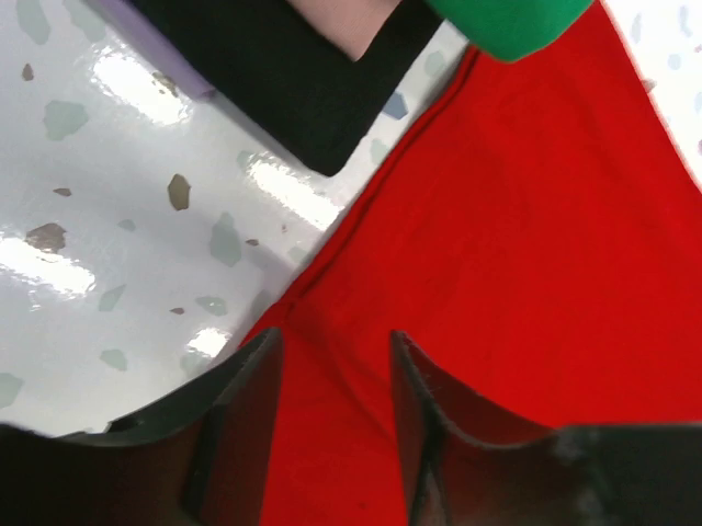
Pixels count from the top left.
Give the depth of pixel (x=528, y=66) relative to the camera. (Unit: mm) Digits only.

206

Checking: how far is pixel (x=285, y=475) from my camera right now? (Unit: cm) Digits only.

21.3

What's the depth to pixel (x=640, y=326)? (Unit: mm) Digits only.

285

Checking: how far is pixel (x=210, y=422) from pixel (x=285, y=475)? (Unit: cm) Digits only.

15.7

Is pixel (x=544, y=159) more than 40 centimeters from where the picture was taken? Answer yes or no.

no

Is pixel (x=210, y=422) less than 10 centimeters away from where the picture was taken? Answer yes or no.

yes

